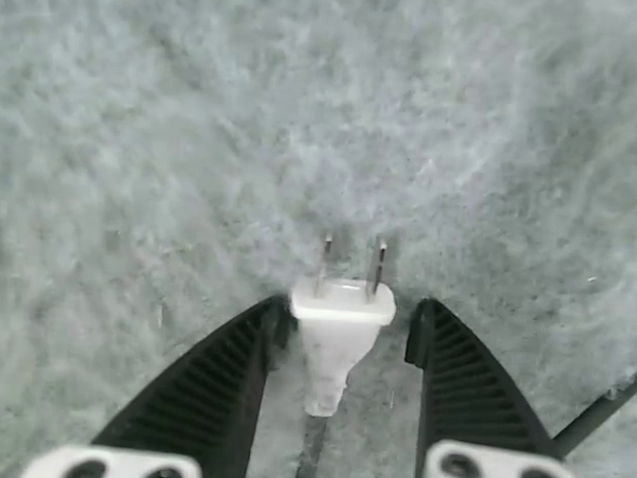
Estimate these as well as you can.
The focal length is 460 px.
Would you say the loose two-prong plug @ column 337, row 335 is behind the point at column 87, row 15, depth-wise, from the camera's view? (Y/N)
Y
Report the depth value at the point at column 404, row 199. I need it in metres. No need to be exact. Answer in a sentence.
In camera coordinates, the point at column 404, row 199 has a depth of 0.11 m.
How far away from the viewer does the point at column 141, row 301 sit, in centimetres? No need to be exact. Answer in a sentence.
The distance from the camera to the point at column 141, row 301 is 12 cm.
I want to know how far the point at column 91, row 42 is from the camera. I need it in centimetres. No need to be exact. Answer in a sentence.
The camera sees the point at column 91, row 42 at a depth of 10 cm.
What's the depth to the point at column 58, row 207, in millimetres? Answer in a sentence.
The estimated depth of the point at column 58, row 207 from the camera is 107 mm.
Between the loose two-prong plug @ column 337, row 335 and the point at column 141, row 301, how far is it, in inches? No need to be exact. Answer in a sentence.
The distance of the point at column 141, row 301 from the loose two-prong plug @ column 337, row 335 is about 2 in.
